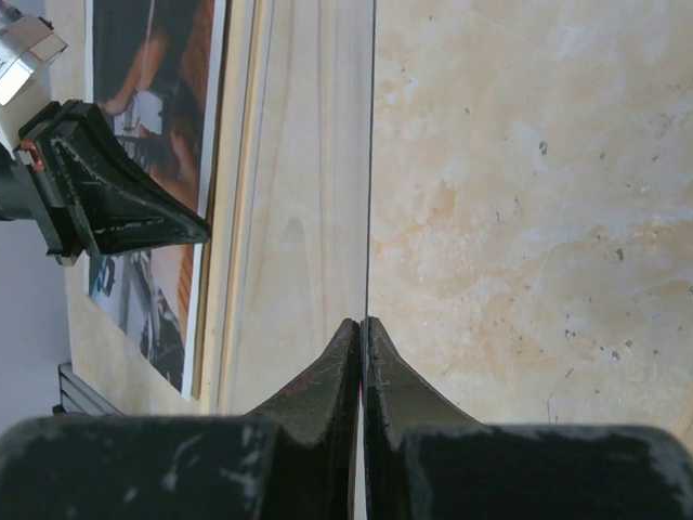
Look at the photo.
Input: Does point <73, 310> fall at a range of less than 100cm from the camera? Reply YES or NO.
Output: YES
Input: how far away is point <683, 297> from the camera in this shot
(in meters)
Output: 0.169
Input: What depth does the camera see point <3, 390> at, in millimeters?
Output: 746
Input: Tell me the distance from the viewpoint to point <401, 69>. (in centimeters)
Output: 25.5
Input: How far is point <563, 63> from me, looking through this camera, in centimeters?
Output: 19.4
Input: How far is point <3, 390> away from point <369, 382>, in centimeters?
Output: 85.8
